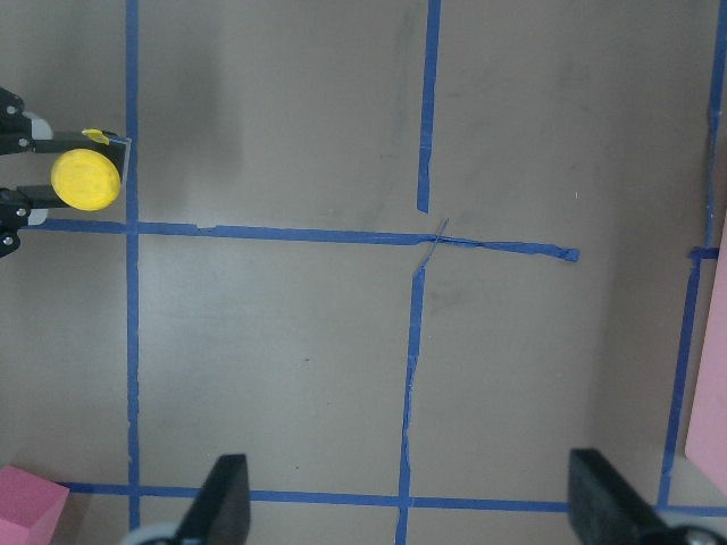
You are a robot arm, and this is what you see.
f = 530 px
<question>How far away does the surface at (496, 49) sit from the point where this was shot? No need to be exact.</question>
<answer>around 42 cm</answer>
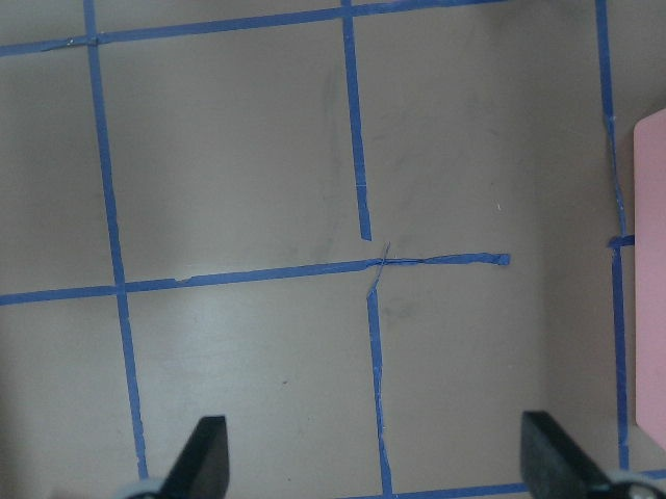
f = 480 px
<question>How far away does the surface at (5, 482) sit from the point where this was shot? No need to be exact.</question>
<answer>around 49 cm</answer>
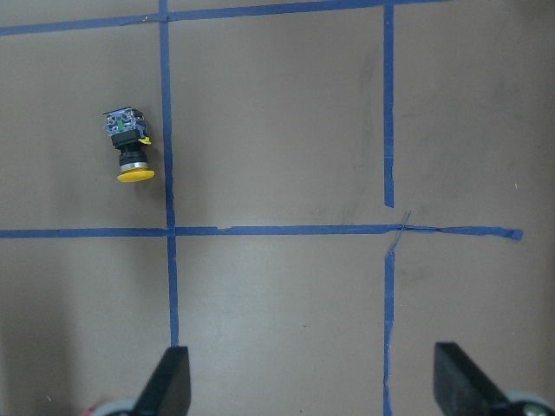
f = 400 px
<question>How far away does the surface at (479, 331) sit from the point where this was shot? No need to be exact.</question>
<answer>around 43 cm</answer>
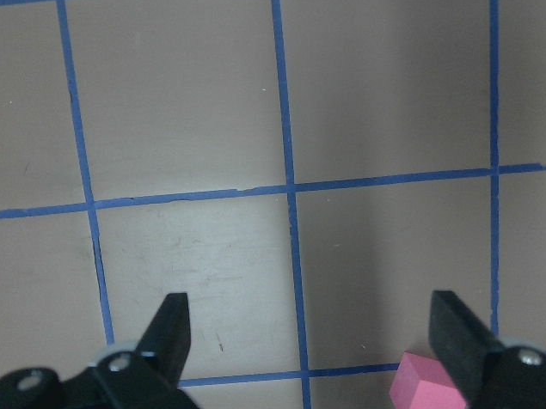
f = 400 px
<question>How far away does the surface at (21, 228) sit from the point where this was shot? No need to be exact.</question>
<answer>around 49 cm</answer>
